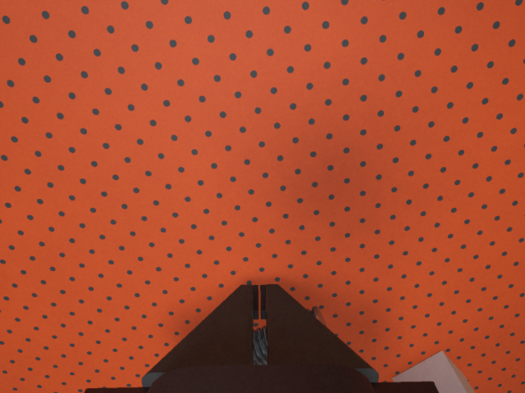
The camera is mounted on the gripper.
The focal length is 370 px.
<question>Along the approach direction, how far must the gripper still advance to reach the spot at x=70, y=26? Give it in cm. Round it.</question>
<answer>About 1 cm.</answer>
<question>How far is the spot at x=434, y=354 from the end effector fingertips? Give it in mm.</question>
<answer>About 100 mm.</answer>
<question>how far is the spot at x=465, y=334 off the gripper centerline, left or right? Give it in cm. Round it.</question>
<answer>10 cm right.</answer>
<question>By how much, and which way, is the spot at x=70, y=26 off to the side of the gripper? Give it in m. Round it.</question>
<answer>0.06 m left.</answer>
